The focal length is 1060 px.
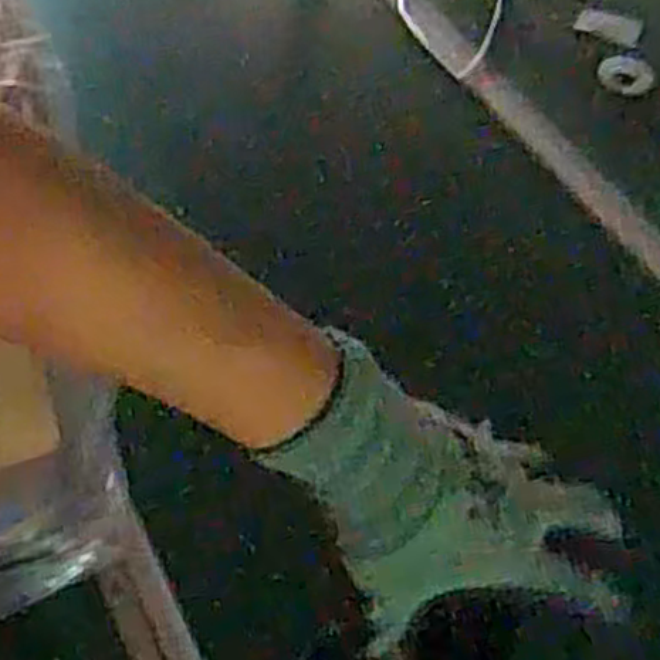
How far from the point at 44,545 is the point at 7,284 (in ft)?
1.262

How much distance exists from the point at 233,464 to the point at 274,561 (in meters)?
0.067

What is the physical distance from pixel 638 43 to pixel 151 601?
2.814ft

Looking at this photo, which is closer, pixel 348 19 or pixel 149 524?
pixel 149 524

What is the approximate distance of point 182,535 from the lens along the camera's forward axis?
0.696 meters

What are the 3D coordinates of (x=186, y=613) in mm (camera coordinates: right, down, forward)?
(-94, 185, 693)

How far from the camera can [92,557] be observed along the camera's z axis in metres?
0.696

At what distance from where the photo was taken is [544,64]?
1.222 metres

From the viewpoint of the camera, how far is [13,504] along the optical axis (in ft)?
2.260

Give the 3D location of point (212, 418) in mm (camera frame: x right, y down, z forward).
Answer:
(-42, 31, 375)

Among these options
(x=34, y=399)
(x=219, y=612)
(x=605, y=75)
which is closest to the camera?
(x=34, y=399)

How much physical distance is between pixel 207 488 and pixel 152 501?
3.7 cm

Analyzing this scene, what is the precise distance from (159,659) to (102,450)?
140 mm

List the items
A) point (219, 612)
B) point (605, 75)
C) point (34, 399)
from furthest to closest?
1. point (605, 75)
2. point (219, 612)
3. point (34, 399)

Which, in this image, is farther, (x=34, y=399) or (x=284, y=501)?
(x=284, y=501)

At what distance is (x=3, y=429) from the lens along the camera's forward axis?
1.842ft

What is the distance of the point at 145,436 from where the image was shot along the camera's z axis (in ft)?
2.256

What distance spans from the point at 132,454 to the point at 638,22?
845mm

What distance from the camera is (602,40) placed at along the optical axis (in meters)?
1.223

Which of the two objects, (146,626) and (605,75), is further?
(605,75)

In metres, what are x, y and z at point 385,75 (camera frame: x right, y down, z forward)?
(0.063, -0.292, 1.204)

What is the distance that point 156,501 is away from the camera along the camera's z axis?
69.5 cm

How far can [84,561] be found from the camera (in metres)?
0.695
